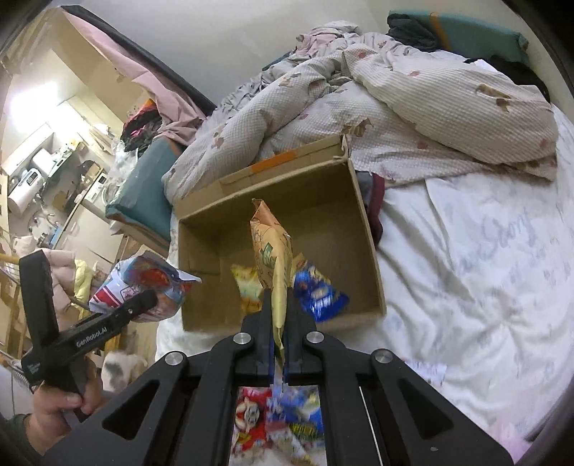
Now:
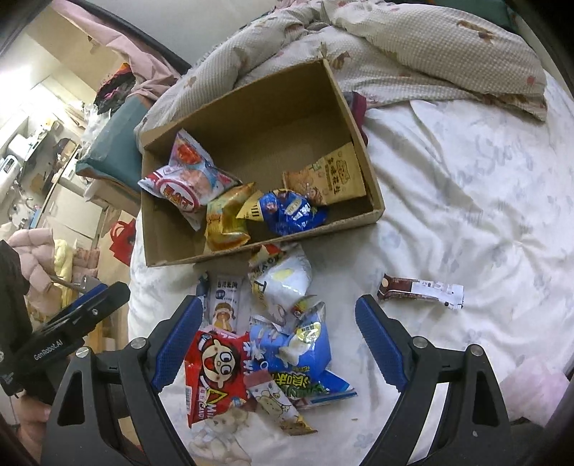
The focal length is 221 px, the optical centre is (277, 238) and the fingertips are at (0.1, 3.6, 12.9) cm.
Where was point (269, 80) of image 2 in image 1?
[297, 177]
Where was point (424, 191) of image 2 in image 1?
[427, 281]
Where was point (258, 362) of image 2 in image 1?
[277, 415]
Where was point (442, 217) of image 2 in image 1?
[440, 304]
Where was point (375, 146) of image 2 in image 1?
[389, 233]
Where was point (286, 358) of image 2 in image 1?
[300, 415]
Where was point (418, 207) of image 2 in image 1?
[420, 296]
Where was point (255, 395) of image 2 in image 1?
[273, 438]
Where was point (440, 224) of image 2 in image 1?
[436, 312]
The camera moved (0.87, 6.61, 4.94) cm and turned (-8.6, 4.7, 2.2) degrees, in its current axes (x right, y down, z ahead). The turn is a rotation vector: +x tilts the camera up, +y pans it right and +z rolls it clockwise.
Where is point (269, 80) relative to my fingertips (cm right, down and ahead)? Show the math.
Same point in image 1: (297, 177)
Lens distortion: too large to triangulate
Estimated depth ≈ 20.6 cm
Right of the camera ≈ -0.9 cm
Down from the camera ≈ -18.1 cm
Offset = (right, down, depth) − fingertips = (-0.9, -18.1, 20.6) − (0.1, 3.6, 12.9) = (-1.0, -21.7, 7.7) cm
Would closing now pinch that exact spot? no
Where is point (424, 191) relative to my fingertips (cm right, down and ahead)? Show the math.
Same point in image 1: (427, 281)
Lens distortion: too large to triangulate
Estimated depth ≈ 21.3 cm
Right of the camera ≈ 17.2 cm
Down from the camera ≈ -5.5 cm
Offset = (right, down, depth) − fingertips = (17.2, -5.5, 21.3) − (0.1, 3.6, 12.9) = (17.1, -9.1, 8.4) cm
Would closing now pinch that exact spot? no
